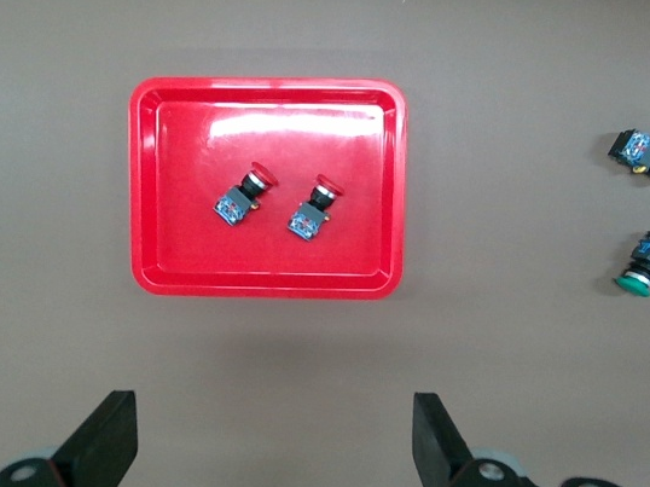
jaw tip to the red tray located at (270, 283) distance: 42 cm.
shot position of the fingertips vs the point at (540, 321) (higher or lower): Lower.
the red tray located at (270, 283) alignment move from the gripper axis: 3 cm to the left, then 5 cm down.
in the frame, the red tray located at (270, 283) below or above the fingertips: Above.
